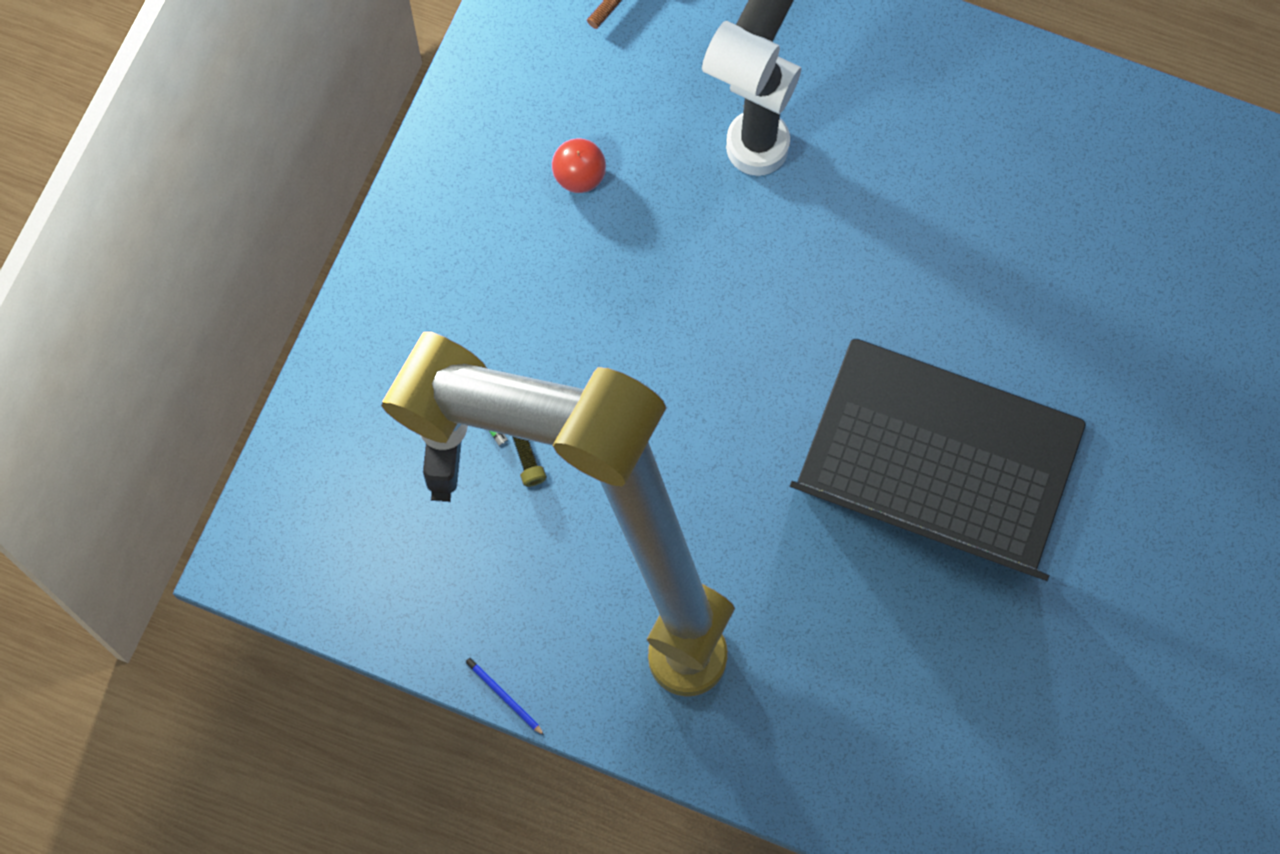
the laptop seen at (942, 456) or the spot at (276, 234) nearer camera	the laptop seen at (942, 456)
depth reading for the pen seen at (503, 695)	8.5 ft
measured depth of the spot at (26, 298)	8.4 ft
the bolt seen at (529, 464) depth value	8.8 ft
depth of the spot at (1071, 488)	8.8 ft
